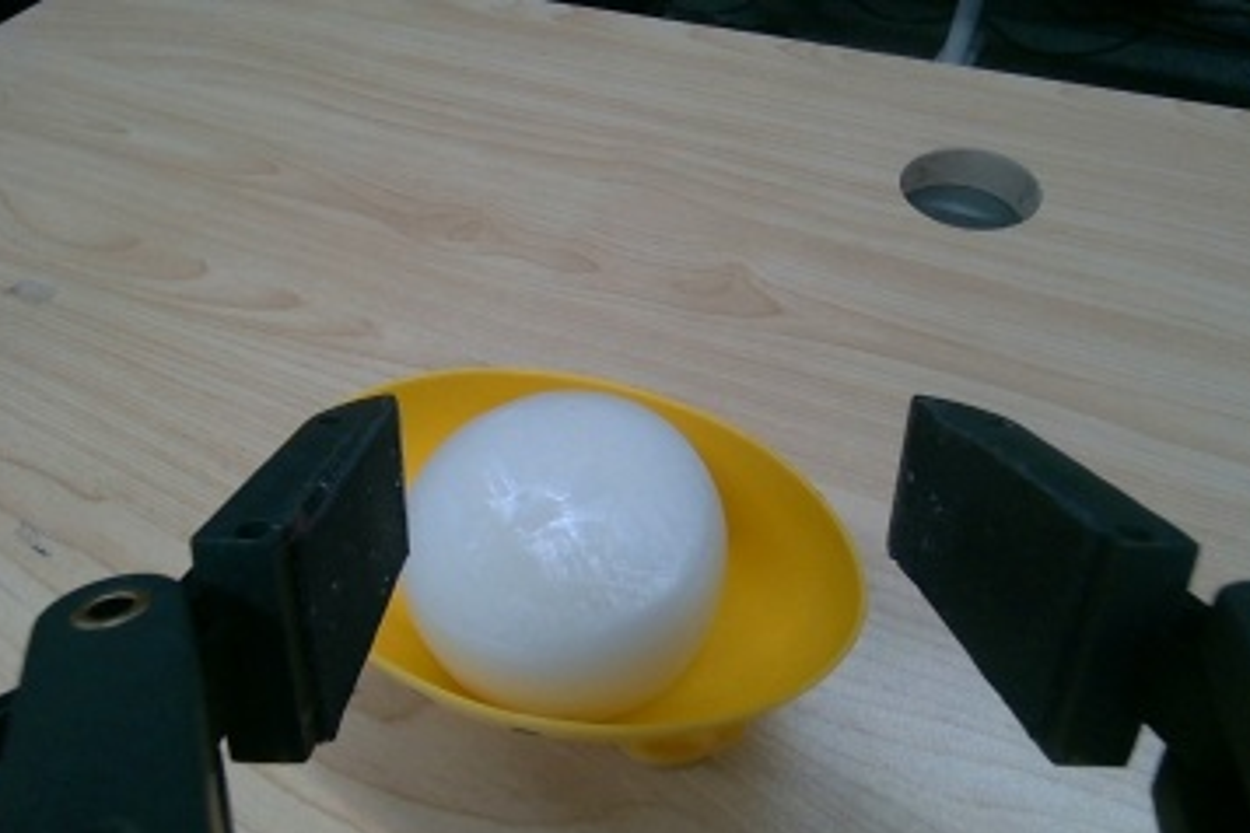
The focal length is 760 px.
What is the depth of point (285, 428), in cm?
24.8
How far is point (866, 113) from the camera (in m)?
0.325
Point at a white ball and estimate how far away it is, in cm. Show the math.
Location: (565, 505)
Edge pixels: (552, 716), (578, 392)
Span in the image = sqrt((578 - 552)^2 + (716 - 392)^2) = 325 px
Actual span: about 6.5 cm
Depth = focal length * actual span / span in the image = 760 * 6.5 / 325 = 15.2 cm
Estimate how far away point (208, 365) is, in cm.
26.9
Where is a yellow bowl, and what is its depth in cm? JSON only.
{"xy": [793, 607], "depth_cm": 15.3}
